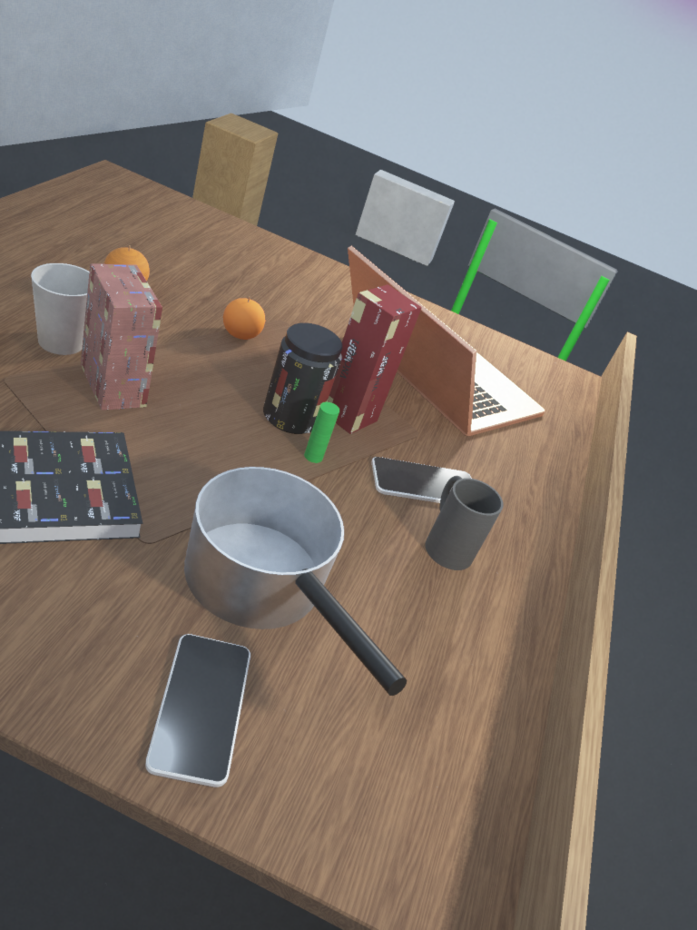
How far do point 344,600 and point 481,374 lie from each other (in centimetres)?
65.9

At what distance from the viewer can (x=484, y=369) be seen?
1.484 m

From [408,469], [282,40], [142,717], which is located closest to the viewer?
[142,717]

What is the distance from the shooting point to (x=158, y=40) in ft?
13.816

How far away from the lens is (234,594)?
2.787ft

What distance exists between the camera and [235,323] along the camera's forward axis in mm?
1294

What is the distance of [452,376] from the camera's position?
1.238m

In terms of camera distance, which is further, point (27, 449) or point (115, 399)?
point (115, 399)

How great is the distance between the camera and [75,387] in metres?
1.111

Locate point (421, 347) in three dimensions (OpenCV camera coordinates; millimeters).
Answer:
(118, -190, 1274)

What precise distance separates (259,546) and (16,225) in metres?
0.838

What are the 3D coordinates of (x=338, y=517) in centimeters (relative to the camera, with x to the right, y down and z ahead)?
(-1.1, 6.1, 92.1)

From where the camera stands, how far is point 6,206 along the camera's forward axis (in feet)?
4.772

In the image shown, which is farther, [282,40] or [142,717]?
[282,40]

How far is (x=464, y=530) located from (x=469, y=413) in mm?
305

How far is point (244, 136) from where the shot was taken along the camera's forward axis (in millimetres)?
2916

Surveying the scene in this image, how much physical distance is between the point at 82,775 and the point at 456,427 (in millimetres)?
817
